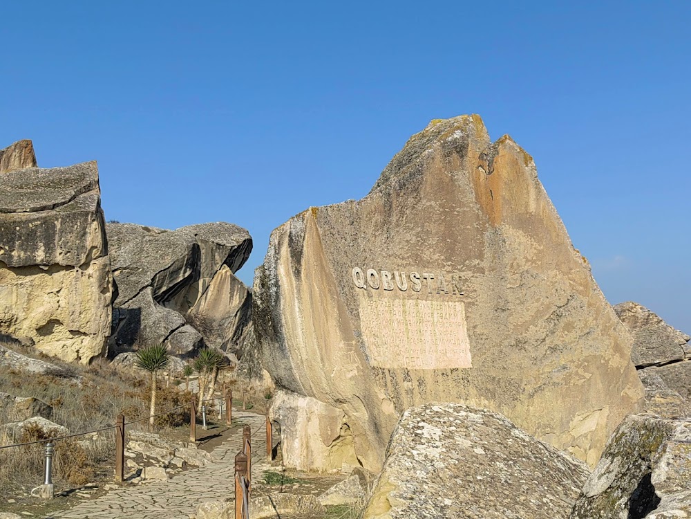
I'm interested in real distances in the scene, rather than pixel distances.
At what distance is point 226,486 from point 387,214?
398cm

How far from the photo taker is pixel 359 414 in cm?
791

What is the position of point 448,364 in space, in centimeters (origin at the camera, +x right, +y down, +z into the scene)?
(122, 123, 794)

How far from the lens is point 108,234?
32.0 metres

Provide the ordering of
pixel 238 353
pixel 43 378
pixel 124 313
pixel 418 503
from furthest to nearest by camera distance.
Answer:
pixel 238 353 > pixel 124 313 > pixel 43 378 > pixel 418 503

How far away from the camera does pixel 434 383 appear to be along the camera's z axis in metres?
7.82

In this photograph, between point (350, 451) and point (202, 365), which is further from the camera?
point (202, 365)

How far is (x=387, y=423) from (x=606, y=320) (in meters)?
3.19

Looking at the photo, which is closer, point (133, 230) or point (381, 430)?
point (381, 430)

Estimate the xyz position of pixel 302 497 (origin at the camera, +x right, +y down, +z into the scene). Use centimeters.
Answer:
(-40, 220, 623)

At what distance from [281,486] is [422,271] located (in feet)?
9.70

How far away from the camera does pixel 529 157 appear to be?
876 centimetres

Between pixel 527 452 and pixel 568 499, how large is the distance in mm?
351

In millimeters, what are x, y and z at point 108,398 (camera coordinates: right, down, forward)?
(-5017, 2943, 14266)

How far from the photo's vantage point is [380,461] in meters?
7.82

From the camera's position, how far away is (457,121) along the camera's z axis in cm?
862

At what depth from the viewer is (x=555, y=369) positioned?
8164 millimetres

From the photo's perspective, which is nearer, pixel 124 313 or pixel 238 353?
pixel 124 313

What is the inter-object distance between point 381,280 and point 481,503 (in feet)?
16.1

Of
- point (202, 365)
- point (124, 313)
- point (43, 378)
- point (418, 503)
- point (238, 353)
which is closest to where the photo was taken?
point (418, 503)

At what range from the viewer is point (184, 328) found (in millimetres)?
29203

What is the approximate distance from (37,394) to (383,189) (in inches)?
371

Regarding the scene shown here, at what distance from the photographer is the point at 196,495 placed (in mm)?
7973
